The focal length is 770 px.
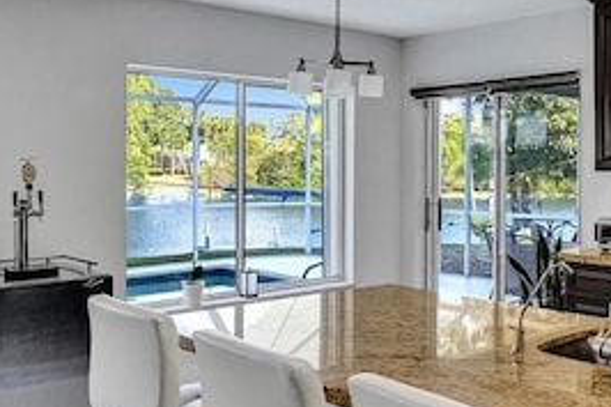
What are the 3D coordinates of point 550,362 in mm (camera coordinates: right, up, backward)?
(640, -412, -1977)

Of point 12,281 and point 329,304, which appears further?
point 12,281

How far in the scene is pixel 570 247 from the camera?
4.99 metres

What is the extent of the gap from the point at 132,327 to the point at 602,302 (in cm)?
283

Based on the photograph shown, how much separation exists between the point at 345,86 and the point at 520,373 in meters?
2.36

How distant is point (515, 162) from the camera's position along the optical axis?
5.37 metres

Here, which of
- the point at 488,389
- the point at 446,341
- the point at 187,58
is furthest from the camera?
the point at 187,58

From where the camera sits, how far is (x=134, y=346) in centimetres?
214

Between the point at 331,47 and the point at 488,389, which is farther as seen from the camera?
the point at 331,47

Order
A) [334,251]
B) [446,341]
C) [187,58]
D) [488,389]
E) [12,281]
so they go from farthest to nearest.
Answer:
[334,251], [187,58], [12,281], [446,341], [488,389]

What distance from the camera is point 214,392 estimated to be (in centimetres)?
190

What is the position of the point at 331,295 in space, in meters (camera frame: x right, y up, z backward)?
(0.11, -0.35, -2.98)

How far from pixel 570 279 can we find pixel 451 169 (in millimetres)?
1770

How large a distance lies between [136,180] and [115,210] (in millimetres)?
307

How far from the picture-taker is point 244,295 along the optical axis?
469 cm

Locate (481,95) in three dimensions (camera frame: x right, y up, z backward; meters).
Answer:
(1.29, 0.79, -5.51)

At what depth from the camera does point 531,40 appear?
5.10 meters

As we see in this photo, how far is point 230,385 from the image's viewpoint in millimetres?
1823

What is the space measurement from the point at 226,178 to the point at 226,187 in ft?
0.21

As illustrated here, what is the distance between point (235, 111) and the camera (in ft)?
17.7

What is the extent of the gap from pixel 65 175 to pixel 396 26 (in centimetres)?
253

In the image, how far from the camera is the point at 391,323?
249 centimetres

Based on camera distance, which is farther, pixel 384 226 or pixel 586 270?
pixel 384 226
